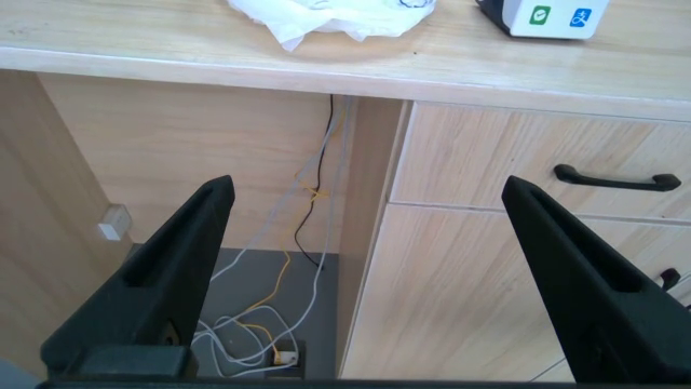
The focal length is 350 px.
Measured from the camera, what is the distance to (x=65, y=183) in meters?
0.917

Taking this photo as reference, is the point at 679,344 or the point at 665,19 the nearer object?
the point at 679,344

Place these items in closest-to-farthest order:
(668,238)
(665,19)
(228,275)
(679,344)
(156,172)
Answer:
(679,344) < (665,19) < (668,238) < (156,172) < (228,275)

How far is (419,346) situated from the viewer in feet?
2.255

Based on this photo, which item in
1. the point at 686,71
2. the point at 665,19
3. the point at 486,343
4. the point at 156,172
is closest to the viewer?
the point at 686,71

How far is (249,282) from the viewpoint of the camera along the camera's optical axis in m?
1.183

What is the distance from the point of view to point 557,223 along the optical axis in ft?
0.351

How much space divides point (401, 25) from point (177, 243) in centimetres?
29.2

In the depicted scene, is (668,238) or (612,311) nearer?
(612,311)

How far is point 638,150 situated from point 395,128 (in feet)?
0.820

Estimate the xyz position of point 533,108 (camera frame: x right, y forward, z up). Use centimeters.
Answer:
(17.5, 31.8, 8.6)

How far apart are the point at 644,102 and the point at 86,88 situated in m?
1.025

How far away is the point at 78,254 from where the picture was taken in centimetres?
98.7

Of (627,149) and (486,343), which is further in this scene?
(486,343)

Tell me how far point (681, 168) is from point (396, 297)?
0.380m

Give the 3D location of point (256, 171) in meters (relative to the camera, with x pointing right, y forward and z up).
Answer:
(-0.235, 1.004, 0.091)

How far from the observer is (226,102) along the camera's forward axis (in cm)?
84.6

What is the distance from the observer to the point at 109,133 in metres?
0.929

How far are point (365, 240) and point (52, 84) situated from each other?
83.9cm

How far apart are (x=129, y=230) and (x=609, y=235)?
51.57 inches

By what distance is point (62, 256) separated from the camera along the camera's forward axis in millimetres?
930

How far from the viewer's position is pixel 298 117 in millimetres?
865

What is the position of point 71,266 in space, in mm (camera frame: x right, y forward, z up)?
(-725, 968, -168)
